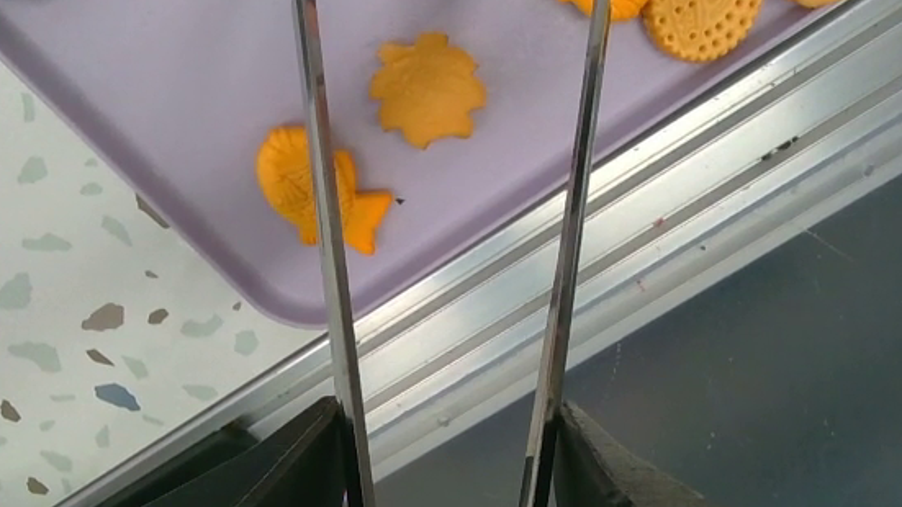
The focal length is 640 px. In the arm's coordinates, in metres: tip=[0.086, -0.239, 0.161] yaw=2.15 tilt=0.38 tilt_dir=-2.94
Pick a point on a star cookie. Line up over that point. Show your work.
Star cookie: at (428, 87)
Where the gripper would land: (412, 201)
Error right in the picture ~ 0.007 m
Error up in the picture ~ 0.049 m
Picture right, in the arm's axes = (cos(yaw), sin(yaw)) = (cos(2.15), sin(2.15)) = (-0.547, 0.837)
Picture up, in the arm's axes = (-sin(yaw), cos(yaw)) = (-0.837, -0.547)
Move = error right * picture right + error up * picture up = 0.007 * (-0.547, 0.837) + 0.049 * (-0.837, -0.547) = (-0.045, -0.021) m
Goal = tip + move = (0.086, -0.239) + (-0.045, -0.021) = (0.041, -0.260) m
Length of the move = sqrt((-0.045)**2 + (-0.021)**2) = 0.050 m
Lined up before the move (within 0.02 m)? 0.050 >= 0.02, so no
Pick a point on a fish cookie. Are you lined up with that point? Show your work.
Fish cookie: at (285, 174)
Where the gripper would land: (412, 201)
Error right in the picture ~ -0.049 m
Error up in the picture ~ 0.019 m
Picture right, in the arm's axes = (cos(yaw), sin(yaw)) = (cos(2.15), sin(2.15)) = (-0.547, 0.837)
Picture up, in the arm's axes = (-sin(yaw), cos(yaw)) = (-0.837, -0.547)
Move = error right * picture right + error up * picture up = -0.049 * (-0.547, 0.837) + 0.019 * (-0.837, -0.547) = (0.011, -0.051) m
Goal = tip + move = (0.086, -0.239) + (0.011, -0.051) = (0.097, -0.290) m
Length of the move = sqrt(0.011**2 + (-0.051)**2) = 0.052 m
Lined up (within 0.02 m)? 0.052 >= 0.02, so no
